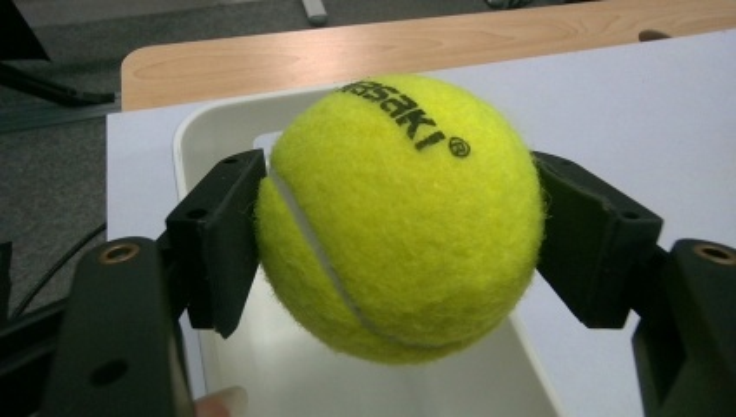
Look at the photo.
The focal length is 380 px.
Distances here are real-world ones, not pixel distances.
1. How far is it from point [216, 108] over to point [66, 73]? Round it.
144 cm.
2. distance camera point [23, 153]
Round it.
103 cm.
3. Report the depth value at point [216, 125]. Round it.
16 cm.
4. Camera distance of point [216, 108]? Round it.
16 cm.
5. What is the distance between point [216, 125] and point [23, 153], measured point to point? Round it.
124 cm.
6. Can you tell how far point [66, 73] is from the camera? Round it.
121 cm.
